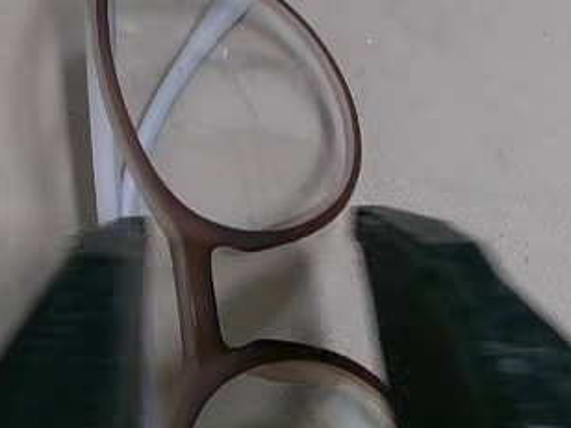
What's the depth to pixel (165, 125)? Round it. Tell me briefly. Estimated at 12 cm.
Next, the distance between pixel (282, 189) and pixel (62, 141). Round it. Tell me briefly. I get 4 cm.
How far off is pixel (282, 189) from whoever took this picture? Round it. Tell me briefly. Around 12 cm.
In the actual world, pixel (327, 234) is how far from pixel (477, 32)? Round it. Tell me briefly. About 5 cm apart.
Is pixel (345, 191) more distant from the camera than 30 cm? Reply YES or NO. NO.
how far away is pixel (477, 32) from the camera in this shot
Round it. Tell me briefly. Looks like 13 cm.
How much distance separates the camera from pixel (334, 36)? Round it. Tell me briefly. Around 13 cm.
